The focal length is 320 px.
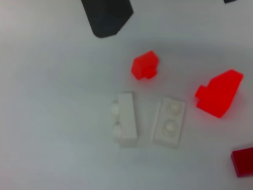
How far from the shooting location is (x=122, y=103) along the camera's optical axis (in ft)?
0.715

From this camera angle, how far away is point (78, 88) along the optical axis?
0.719 feet

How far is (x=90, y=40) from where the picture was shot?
23.8 cm

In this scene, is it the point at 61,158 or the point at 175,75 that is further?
the point at 175,75

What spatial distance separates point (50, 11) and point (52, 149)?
10.7 centimetres

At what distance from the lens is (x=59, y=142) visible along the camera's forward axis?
200mm

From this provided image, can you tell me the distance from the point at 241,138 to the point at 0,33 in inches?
7.10

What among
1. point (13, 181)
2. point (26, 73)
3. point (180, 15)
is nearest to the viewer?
point (13, 181)

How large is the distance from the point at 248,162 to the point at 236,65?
78mm

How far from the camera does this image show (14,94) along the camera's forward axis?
21.1 centimetres

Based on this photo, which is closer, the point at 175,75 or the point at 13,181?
the point at 13,181

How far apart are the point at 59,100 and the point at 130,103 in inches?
1.86

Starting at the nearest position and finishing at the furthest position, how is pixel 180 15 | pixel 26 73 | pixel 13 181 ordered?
pixel 13 181
pixel 26 73
pixel 180 15

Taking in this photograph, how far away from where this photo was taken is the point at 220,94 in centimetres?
21.3

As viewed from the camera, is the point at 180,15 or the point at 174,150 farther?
the point at 180,15

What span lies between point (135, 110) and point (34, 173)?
75 millimetres

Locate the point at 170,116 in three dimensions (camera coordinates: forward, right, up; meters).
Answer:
(0.217, 0.029, -0.014)

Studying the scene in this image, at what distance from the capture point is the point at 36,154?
0.639 ft

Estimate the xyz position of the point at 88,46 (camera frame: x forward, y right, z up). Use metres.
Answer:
(0.236, -0.027, 0.035)

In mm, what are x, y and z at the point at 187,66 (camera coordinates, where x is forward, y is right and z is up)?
(239, 45, 20)

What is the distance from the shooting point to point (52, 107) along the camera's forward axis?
210 millimetres

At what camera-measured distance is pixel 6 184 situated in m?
0.184
